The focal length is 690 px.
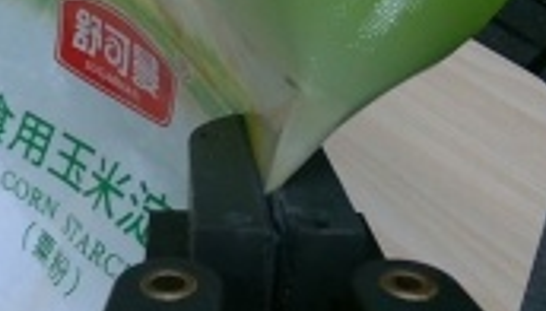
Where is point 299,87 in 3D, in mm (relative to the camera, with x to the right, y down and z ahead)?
(3, -9, 94)

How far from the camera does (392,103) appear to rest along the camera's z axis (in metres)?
0.325

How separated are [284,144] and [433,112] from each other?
24.6cm

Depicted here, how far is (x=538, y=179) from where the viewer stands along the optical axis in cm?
33.1

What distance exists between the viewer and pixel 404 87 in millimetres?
331

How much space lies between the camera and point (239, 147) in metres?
0.102

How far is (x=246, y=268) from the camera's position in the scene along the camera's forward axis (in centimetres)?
8.0

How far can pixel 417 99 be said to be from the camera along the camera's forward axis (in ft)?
1.080

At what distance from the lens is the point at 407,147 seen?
1.038 ft

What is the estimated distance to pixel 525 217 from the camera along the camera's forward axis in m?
0.320

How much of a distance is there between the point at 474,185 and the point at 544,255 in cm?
82.4

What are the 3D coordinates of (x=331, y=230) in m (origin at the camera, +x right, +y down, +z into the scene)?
(0.006, 0.009, 0.081)

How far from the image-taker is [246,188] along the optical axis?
0.089 m

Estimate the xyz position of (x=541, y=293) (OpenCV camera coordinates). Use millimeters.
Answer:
(377, 196, 1044)
